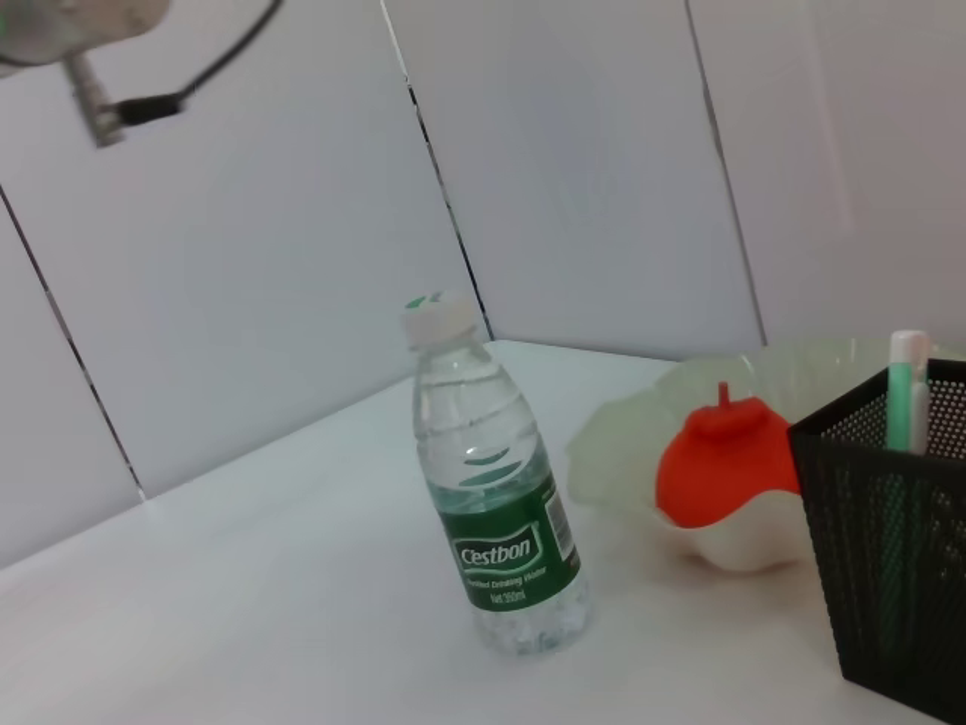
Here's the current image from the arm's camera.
Query: Should I tell someone to clear more table space for the cap seen at (444, 316) than for the bottle seen at (485, 461)?
Result: No
Query: Set down on a tray, which would leave more free space on it, the cap seen at (444, 316) or the bottle seen at (485, 461)?
Result: The cap
